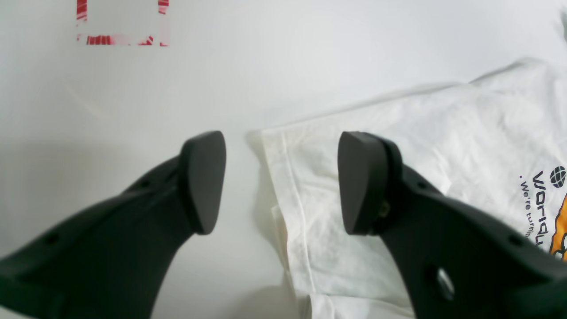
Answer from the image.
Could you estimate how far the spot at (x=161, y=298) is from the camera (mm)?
roughly 223 millimeters
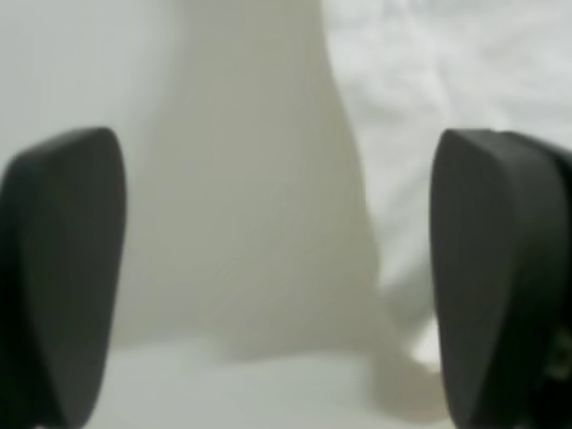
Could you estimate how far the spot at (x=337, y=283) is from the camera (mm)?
roughly 199 millimeters
